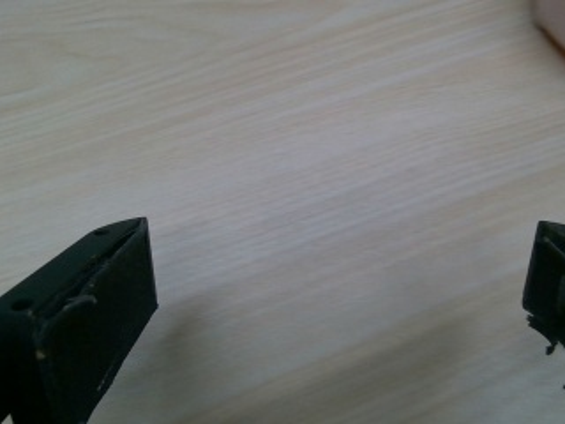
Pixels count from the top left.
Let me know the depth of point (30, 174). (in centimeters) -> Roughly 12.9 centimeters.
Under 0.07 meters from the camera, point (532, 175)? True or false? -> False
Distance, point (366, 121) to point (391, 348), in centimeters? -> 8.0 centimeters or so.
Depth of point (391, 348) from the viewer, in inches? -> Maybe 4.1 inches.
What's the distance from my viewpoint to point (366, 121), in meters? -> That's 0.139 meters.
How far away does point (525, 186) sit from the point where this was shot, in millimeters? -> Around 127 millimeters.
